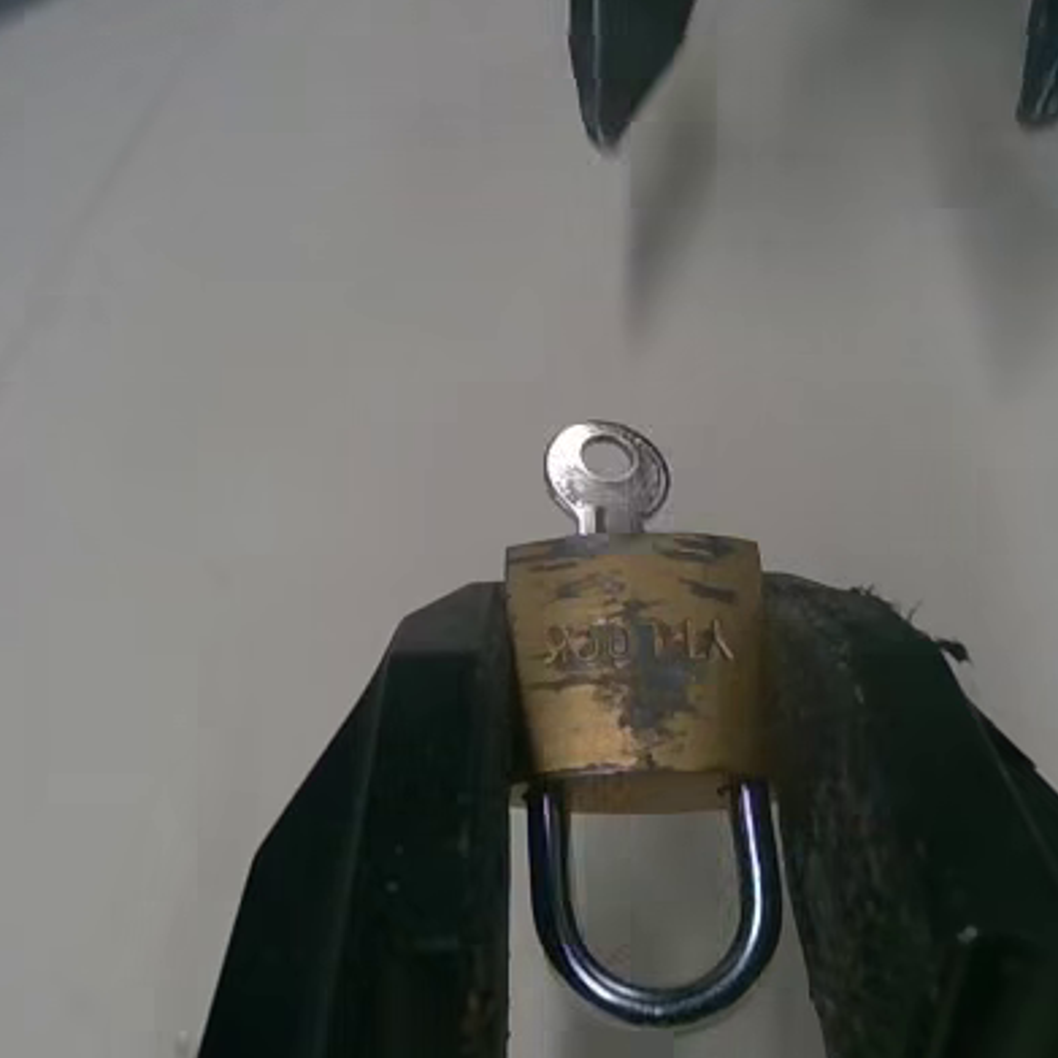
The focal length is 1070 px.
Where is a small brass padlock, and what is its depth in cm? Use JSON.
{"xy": [637, 631], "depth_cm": 8.6}
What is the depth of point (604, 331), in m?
0.212
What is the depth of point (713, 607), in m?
0.088
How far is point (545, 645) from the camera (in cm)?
8.8
